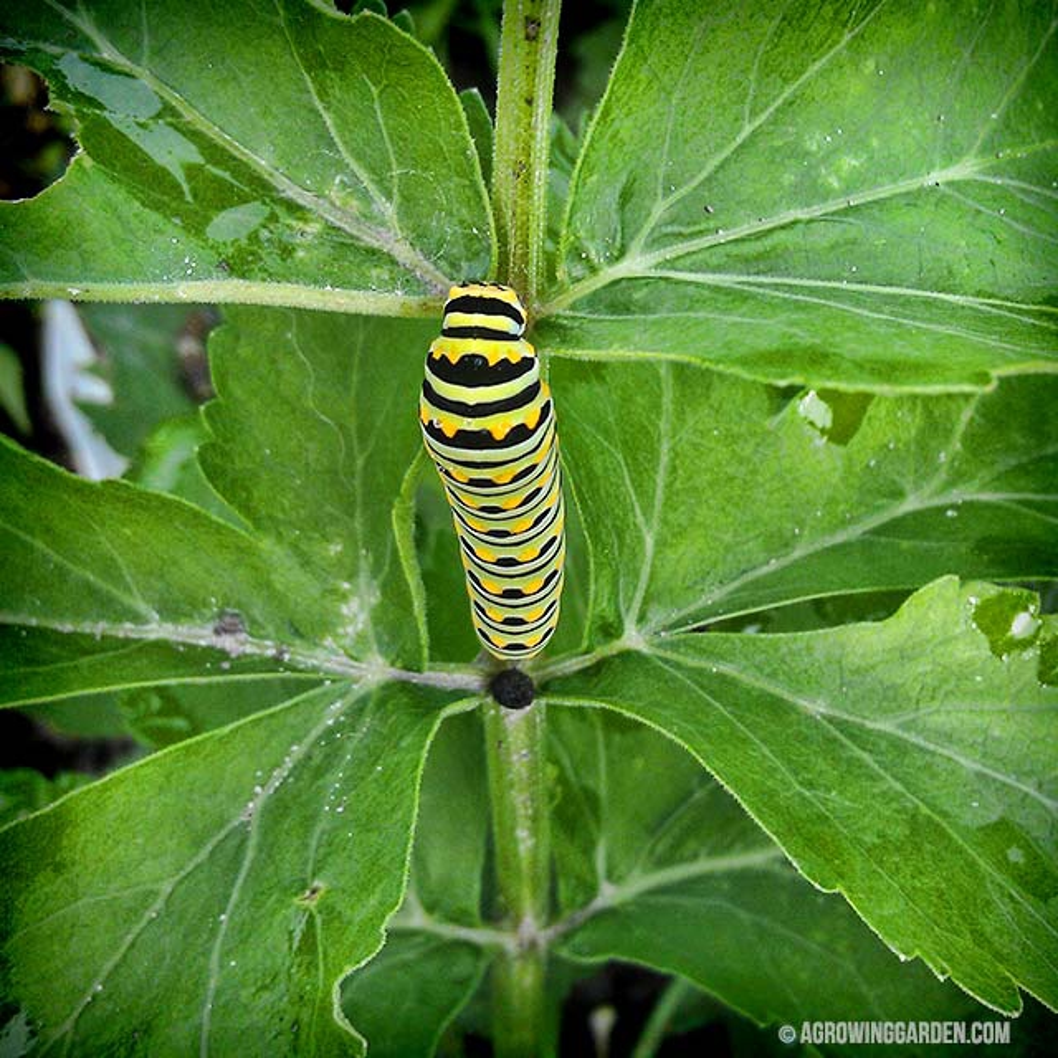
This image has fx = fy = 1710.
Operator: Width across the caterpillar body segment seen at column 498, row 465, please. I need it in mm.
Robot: 12 mm.
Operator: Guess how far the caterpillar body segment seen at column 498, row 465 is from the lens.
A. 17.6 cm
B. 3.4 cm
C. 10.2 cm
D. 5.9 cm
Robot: A
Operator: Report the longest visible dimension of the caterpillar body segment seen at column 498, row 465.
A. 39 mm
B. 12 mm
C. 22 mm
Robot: A
